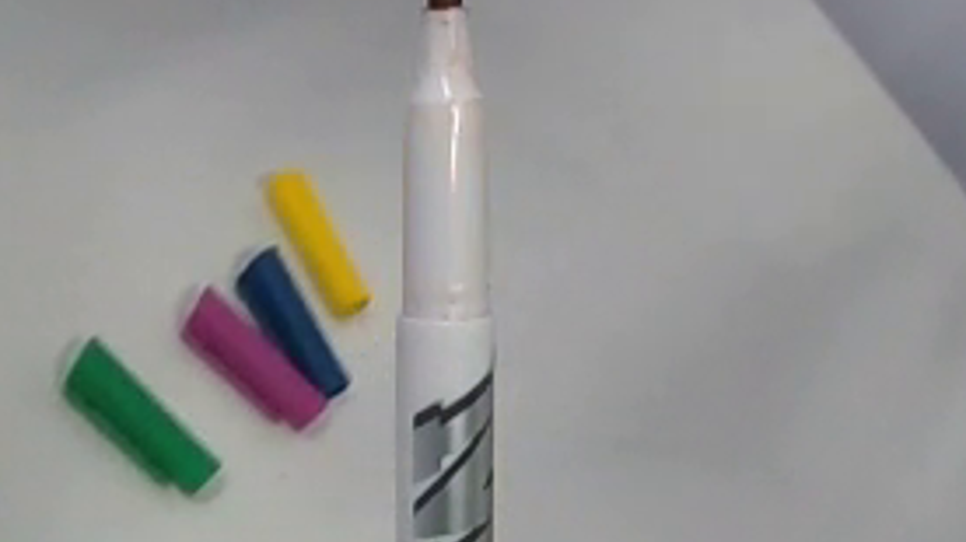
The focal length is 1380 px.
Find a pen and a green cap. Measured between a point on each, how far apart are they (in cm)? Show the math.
Pen: at (449, 291), depth ≈ 13.4 cm
Green cap: at (106, 396), depth ≈ 31.0 cm
Gap across the image ≈ 8.5 cm
Depth gap = 31.0 - 13.4 = 17.6 cm
Straight-line distance = sqrt(gap across the image^2 + depth gap^2) = sqrt(8.5^2 + 17.6^2) = 19.5 cm
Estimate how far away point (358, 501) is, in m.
0.35
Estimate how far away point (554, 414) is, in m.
0.40
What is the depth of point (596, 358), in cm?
42.5
